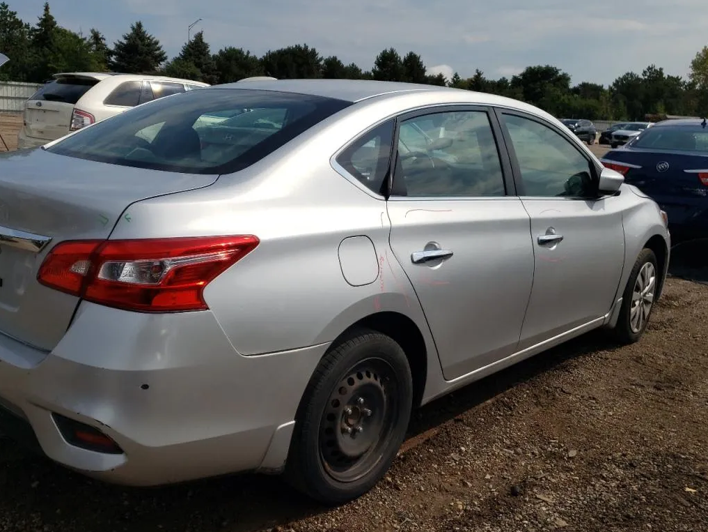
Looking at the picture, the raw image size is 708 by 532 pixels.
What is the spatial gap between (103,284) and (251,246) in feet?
1.52

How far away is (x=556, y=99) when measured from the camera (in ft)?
259

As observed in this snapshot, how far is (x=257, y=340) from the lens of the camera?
234cm

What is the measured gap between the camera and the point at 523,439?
12.1ft

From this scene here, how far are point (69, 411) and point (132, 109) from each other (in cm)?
185

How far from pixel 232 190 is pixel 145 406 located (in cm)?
75

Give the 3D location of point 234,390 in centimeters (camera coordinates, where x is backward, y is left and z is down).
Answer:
(-233, 38, 39)

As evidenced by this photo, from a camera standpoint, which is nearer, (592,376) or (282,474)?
(282,474)

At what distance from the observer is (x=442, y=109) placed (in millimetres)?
3413

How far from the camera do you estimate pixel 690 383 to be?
15.3 feet

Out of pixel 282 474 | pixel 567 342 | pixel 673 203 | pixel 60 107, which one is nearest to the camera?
pixel 282 474

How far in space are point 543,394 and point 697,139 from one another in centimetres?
484

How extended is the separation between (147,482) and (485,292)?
5.53ft

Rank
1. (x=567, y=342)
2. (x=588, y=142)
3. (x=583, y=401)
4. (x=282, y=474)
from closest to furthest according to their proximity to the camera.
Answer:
(x=282, y=474) → (x=583, y=401) → (x=567, y=342) → (x=588, y=142)

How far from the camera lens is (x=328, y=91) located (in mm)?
3297

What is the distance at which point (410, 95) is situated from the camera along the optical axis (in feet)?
10.8

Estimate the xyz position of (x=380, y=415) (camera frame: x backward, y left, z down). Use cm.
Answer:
(-298, -10, 60)

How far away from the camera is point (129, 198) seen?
7.45 feet

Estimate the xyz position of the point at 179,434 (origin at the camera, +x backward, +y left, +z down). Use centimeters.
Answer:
(-226, 53, 52)

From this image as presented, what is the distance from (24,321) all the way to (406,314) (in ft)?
4.49

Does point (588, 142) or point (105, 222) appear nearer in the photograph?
point (105, 222)

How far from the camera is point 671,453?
3.67 metres

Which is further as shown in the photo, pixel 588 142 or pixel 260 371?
pixel 588 142
